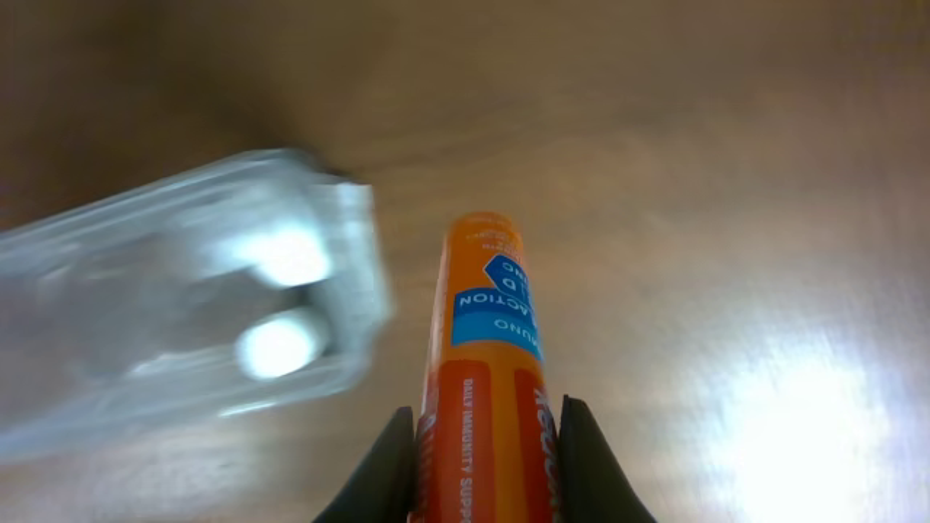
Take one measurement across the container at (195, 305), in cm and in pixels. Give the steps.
Real size ≈ 18.8 cm
Edge pixels: (156, 183), (204, 415)
Size in the image = √((204 - 156)² + (415 - 183)²) = 237 px
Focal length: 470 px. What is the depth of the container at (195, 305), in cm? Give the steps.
Distance = focal length × real size / size in the image = 470 × 18.8 / 237 = 37.3 cm
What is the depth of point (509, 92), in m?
0.305
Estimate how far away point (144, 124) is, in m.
0.348
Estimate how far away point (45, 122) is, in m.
0.361
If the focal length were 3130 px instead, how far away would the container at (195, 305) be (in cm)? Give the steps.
Distance = focal length × real size / size in the image = 3130 × 18.8 / 237 = 248.3 cm
